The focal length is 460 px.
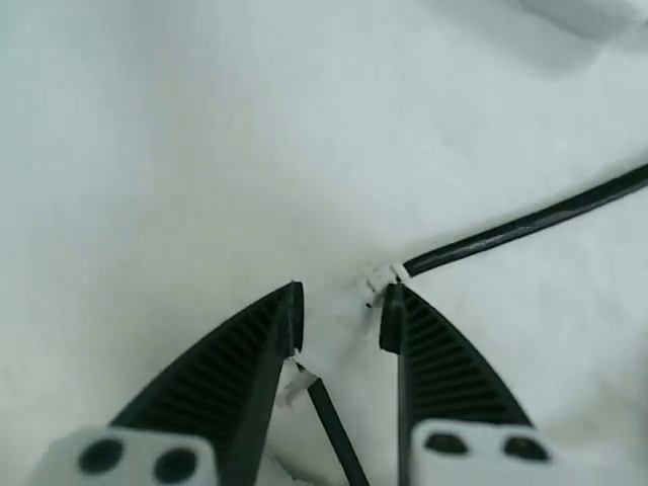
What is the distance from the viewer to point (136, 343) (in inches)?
5.95

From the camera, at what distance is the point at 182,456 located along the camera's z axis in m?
0.072

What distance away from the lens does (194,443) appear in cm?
7.4

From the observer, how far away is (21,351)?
0.532ft

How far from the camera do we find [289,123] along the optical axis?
0.133m

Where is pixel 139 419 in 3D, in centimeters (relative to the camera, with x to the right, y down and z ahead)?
(-3.5, 3.2, 8.3)

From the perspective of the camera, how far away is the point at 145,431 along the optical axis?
3.00 inches

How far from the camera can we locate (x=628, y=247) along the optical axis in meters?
0.115

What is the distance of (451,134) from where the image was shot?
4.84 inches

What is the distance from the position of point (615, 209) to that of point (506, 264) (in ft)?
0.096

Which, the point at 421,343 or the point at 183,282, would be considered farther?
the point at 183,282

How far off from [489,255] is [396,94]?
5.1 cm

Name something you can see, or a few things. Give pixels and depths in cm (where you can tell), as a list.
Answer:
- small white plug (377,282): 13.0 cm
- black cable (527,224)

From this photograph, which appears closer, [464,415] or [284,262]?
[464,415]

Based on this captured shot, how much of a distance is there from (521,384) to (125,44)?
155mm

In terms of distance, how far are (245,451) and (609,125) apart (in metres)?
0.113

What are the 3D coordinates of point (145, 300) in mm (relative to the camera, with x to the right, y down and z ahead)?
(-61, 18, 149)

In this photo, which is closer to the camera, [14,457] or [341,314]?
[341,314]
